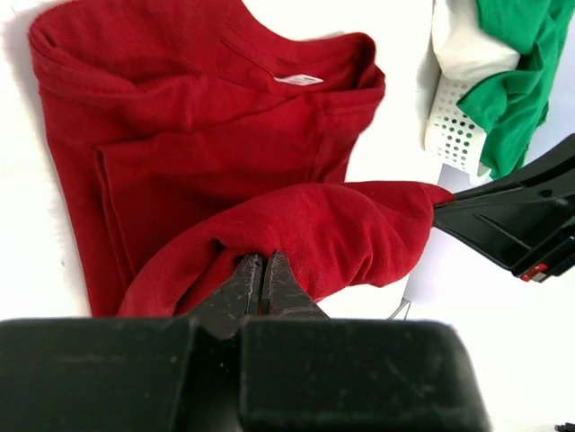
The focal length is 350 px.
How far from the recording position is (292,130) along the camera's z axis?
26.7 cm

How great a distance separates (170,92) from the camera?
0.559ft

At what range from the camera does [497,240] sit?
0.278m

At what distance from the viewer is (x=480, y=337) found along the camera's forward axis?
78.8cm

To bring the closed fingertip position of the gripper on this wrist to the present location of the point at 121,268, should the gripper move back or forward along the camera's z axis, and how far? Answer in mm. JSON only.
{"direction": "forward", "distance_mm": 39}

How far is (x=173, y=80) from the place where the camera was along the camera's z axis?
17.1 cm

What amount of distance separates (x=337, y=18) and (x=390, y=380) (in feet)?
0.981

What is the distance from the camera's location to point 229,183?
0.230m

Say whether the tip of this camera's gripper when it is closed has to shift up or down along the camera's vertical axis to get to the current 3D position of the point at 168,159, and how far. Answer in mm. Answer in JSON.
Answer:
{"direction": "up", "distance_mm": 49}

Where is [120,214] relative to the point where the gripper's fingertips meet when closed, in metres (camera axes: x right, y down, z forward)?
(-0.075, -0.019, 0.028)

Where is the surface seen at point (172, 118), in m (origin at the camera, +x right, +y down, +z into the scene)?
(-0.055, -0.051, 0.179)

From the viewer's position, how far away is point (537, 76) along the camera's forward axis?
1.273 feet

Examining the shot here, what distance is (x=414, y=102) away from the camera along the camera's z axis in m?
0.461

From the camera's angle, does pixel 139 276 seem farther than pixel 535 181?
No

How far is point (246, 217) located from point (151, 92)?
74mm

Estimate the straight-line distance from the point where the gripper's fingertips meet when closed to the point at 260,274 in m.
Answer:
0.033

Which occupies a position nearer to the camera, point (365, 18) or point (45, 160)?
point (45, 160)

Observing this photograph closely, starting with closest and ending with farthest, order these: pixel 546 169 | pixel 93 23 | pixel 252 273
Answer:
pixel 252 273 < pixel 93 23 < pixel 546 169

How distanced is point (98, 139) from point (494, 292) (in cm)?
81.3

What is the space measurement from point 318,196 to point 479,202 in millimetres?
153

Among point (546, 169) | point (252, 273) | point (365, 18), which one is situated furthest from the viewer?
point (365, 18)

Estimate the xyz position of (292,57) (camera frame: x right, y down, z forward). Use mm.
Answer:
(8, -112, 244)

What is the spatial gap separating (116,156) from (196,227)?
54 mm

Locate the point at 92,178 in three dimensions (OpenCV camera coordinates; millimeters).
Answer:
(-87, -19, 163)

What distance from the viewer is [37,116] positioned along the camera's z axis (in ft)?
0.469

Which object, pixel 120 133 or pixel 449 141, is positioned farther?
pixel 449 141

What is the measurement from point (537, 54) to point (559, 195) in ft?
0.856
